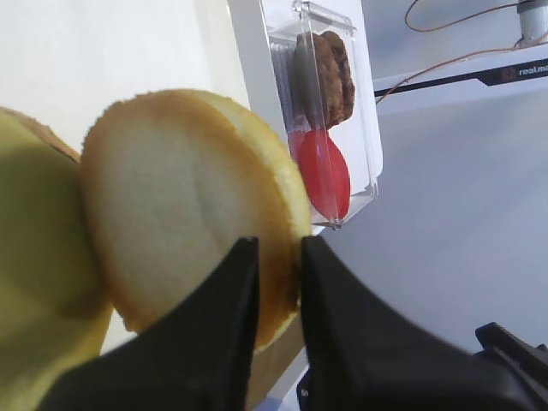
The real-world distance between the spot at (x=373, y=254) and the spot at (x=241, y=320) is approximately 179.9 cm.
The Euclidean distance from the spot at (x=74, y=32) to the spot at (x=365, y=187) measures 33.8 cm.
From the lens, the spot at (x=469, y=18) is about 111.6 cm away.
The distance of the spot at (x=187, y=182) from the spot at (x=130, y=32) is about 14.3 cm.
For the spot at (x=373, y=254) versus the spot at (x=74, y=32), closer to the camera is the spot at (x=74, y=32).
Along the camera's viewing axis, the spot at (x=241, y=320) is 8.3 cm out.
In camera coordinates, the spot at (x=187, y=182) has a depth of 13.0 cm.
